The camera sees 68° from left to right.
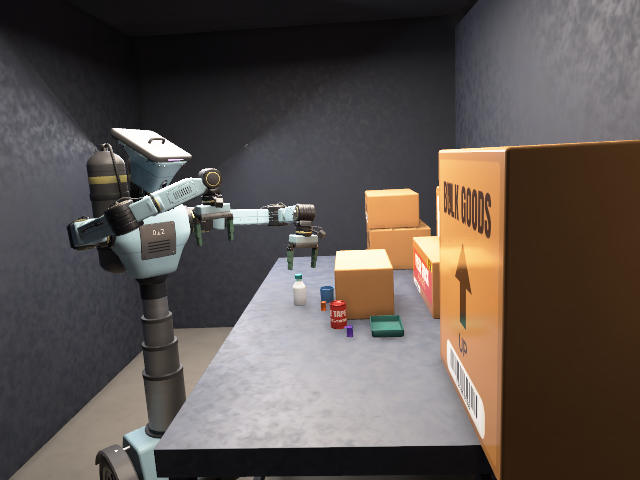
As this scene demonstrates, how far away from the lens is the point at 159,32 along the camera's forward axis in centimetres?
380.5

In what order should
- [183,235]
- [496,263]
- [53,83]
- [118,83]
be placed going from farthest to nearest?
[118,83], [53,83], [183,235], [496,263]

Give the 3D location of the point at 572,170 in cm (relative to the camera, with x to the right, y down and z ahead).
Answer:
(40.7, -11.2, 77.1)

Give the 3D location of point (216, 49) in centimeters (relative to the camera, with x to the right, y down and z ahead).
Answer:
(-83.9, -154.4, 388.0)

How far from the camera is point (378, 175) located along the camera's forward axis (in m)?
3.987

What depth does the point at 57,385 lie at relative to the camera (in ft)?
8.990

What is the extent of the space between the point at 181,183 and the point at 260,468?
2.929 feet

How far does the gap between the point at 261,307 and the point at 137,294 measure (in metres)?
2.151

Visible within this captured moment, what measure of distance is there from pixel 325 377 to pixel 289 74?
10.077 ft

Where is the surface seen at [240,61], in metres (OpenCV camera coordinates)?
(-0.645, -1.449, 3.886)

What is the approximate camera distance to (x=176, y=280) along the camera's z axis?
424.5 cm

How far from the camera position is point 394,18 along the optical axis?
12.321ft

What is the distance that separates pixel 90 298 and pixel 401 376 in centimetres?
247.9

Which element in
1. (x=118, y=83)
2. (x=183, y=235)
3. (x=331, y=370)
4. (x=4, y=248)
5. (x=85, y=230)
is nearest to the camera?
(x=331, y=370)

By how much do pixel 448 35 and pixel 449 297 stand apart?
123.22 inches

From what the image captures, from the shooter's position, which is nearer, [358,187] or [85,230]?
[85,230]

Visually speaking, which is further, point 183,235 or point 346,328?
point 183,235

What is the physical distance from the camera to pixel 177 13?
3346 mm

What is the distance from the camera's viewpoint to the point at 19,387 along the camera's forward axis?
243.0cm

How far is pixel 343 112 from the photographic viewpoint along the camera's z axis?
3.913 meters

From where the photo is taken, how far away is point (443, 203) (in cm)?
129.5

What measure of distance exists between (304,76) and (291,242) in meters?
2.440

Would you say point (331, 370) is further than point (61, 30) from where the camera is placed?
No
